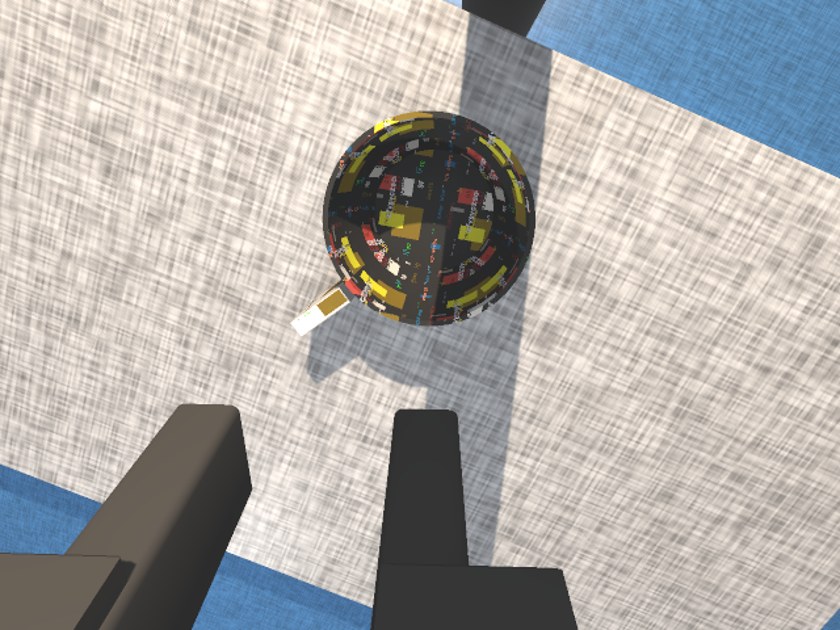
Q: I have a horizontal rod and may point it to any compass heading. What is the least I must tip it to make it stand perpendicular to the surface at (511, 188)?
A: 13°
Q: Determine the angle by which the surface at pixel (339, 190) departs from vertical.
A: 6°
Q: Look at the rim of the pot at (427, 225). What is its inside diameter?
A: 145 millimeters
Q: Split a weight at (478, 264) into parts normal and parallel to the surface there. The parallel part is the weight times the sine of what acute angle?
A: 70°
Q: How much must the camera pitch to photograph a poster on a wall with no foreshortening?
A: 72°
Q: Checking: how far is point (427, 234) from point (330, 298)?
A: 111 millimeters
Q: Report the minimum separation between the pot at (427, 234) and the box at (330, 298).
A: 12 millimeters
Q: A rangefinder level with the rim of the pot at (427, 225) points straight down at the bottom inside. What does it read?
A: 89 millimeters
